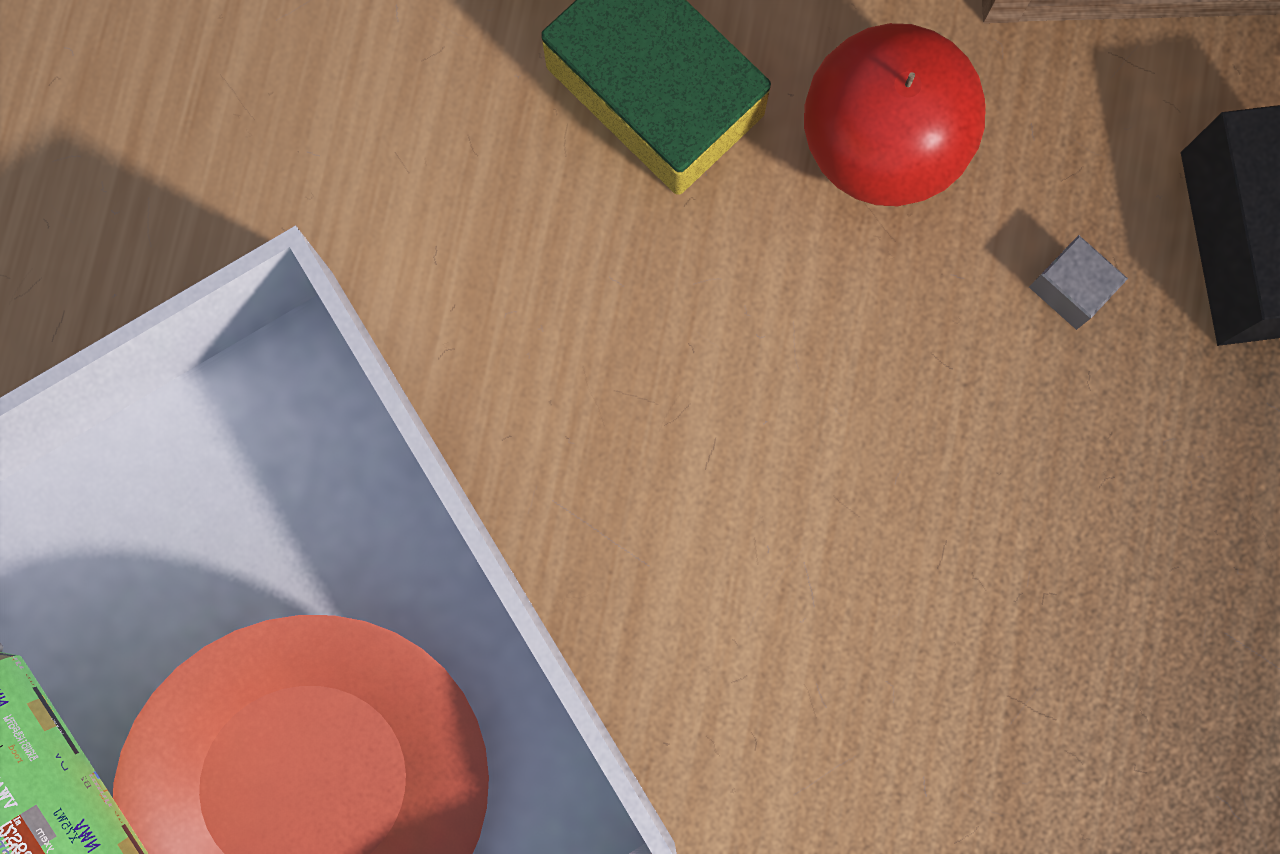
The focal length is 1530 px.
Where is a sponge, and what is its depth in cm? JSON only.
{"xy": [657, 81], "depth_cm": 68.0}
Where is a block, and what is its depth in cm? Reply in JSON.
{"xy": [1078, 282], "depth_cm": 67.9}
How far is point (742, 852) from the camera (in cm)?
66.4
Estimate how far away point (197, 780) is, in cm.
63.0
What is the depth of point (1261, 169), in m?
0.66
